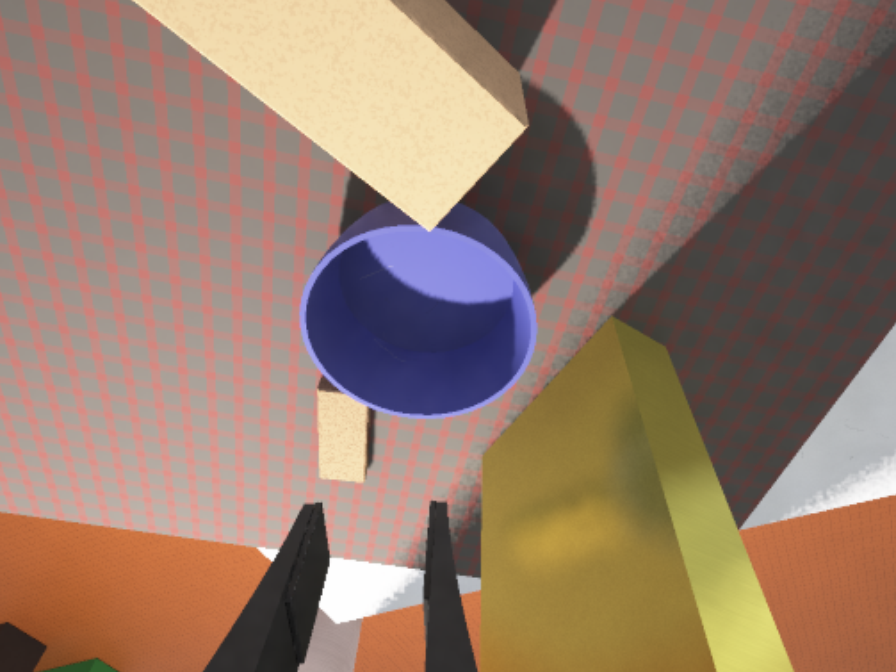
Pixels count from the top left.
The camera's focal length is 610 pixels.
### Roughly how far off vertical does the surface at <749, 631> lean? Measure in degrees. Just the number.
0

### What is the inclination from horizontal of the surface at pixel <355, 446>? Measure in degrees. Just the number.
2

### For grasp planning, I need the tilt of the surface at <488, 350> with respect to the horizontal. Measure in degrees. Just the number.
79

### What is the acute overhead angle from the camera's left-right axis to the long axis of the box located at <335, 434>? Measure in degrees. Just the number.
84

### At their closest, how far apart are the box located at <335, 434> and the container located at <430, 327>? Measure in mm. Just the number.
22

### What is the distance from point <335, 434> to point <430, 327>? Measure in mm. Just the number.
74

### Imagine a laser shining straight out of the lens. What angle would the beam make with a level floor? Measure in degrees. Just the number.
54

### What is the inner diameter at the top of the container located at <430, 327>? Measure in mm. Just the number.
81

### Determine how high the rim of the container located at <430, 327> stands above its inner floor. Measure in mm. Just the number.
34

